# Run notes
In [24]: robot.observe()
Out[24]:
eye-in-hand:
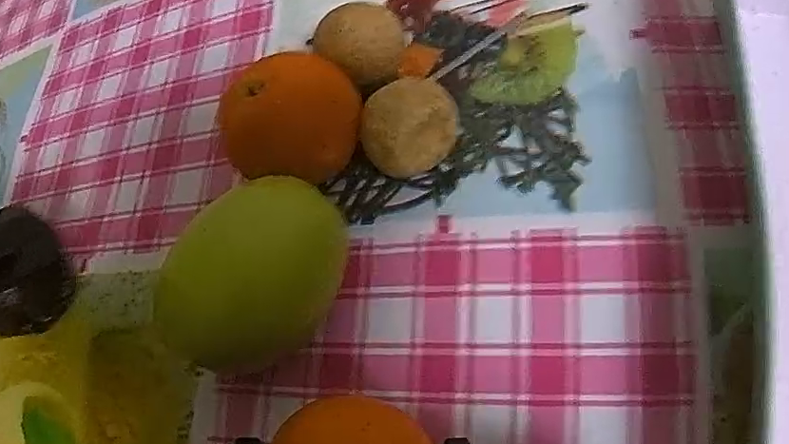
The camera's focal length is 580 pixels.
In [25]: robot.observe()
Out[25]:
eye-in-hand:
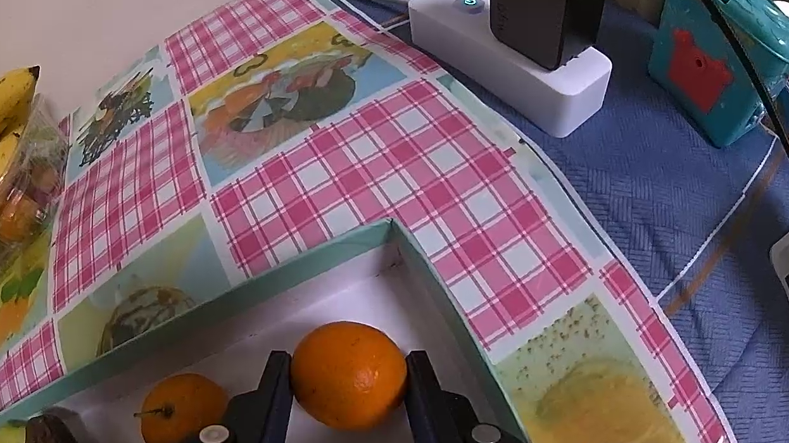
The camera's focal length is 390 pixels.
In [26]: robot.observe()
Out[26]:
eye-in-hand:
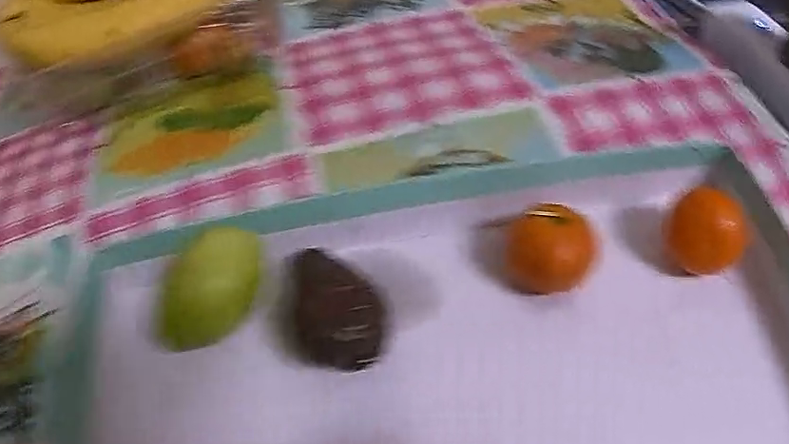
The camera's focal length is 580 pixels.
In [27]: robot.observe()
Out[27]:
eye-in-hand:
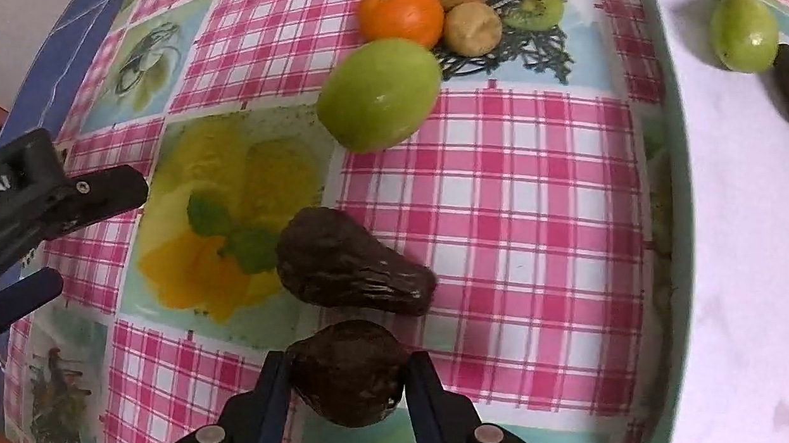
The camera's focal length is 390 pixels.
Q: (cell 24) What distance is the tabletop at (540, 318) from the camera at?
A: about 13.1 cm
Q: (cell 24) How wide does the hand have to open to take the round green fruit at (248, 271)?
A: about 3.9 cm
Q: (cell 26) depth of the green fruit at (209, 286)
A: about 21.0 cm
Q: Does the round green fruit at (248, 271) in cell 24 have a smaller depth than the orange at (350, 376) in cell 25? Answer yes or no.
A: no
